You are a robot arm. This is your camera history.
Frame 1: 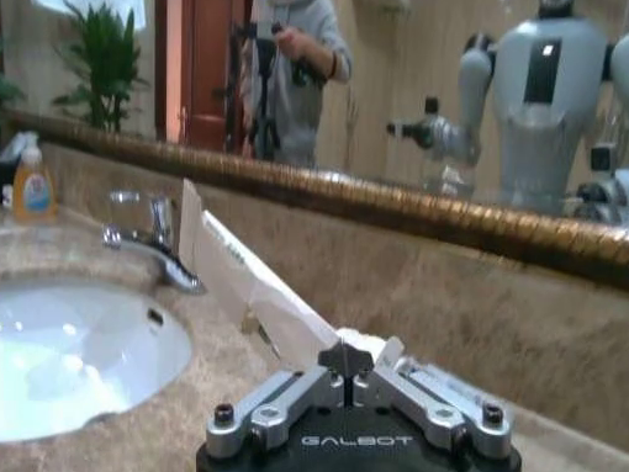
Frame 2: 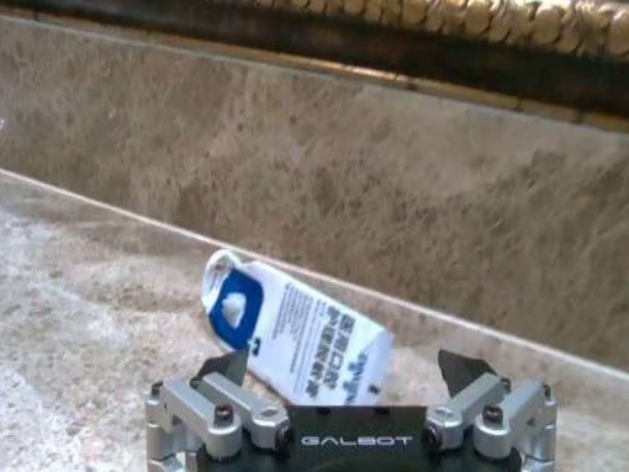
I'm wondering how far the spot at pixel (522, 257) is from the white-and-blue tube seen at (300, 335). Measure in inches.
~6.5 inches
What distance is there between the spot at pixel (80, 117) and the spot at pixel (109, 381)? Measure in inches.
~9.2 inches
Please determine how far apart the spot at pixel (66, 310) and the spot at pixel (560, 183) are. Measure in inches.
~13.3 inches
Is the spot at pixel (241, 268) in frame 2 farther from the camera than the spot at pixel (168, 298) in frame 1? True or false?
false
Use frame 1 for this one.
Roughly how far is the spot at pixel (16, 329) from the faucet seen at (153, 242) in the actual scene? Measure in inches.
~8.3 inches
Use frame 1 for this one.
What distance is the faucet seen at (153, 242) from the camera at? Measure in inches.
~26.3 inches
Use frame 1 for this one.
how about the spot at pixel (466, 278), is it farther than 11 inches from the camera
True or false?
true
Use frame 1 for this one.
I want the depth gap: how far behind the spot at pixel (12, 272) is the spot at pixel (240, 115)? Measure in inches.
~40.0 inches
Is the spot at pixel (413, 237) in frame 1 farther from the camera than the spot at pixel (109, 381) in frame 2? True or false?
true
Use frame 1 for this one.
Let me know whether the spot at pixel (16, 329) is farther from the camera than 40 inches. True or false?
false
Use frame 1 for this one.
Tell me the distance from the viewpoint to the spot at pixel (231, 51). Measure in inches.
~65.6 inches
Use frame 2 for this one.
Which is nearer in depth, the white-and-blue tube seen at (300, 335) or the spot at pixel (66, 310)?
the white-and-blue tube seen at (300, 335)
